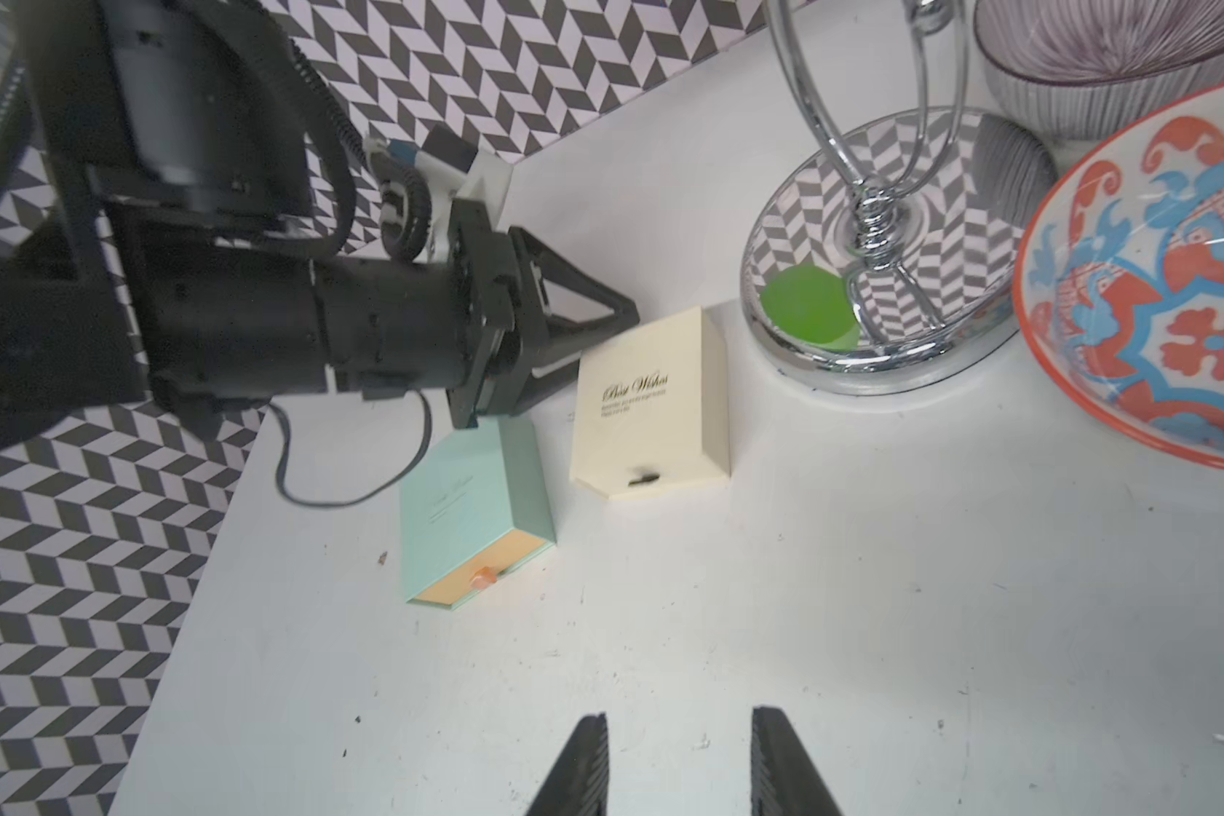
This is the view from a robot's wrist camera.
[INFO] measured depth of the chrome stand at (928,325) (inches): 8
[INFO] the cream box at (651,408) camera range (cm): 26
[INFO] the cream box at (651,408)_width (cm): 9
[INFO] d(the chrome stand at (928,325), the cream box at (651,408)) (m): 0.13
